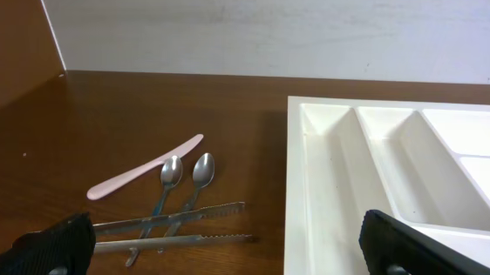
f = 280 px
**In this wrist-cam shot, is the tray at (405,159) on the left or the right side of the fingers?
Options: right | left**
right

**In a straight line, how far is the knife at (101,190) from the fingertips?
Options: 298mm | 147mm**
298mm

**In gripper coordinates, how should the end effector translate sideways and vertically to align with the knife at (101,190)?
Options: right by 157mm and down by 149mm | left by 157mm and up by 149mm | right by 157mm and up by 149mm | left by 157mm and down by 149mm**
left by 157mm and down by 149mm

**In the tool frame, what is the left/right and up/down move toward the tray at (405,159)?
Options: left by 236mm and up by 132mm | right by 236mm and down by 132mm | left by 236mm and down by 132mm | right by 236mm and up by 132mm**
right by 236mm and down by 132mm

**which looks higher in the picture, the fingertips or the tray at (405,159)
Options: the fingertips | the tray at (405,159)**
the tray at (405,159)

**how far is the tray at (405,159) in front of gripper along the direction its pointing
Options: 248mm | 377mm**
248mm

